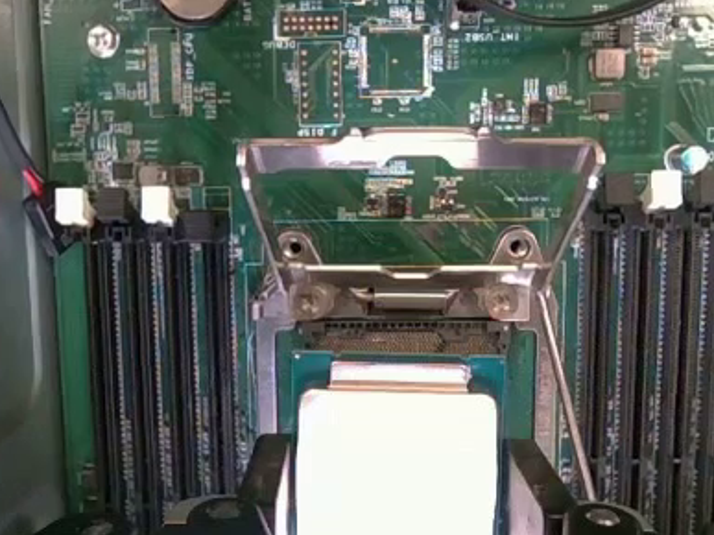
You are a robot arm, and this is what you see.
Depth-wise, which is further back, the cpu at (397, 489) or the spot at (436, 299)?
Answer:
the spot at (436, 299)
Give me the range from the camera to the spot at (249, 71).
Answer:
18.0 centimetres
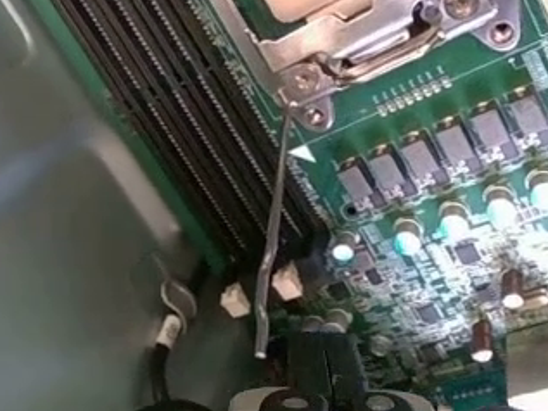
Depth-wise, which is further back, the thin socket lever at (272, 235) or the metal socket bracket at (410, 28)?
Answer:
the thin socket lever
Give me the range from the camera to the spot at (448, 114).
Answer:
18.9 centimetres
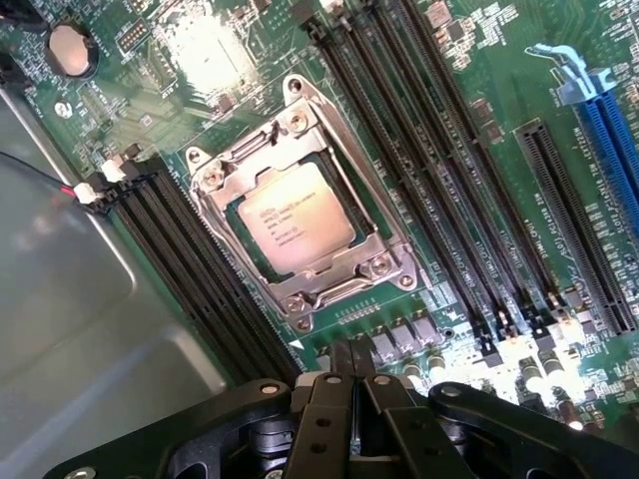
Depth-wise, which is further back, the motherboard at (470, 131) or the socket at (305, 224)?
Answer:
the socket
Give me the range from the camera to the spot at (425, 87).
Answer:
14.5 centimetres
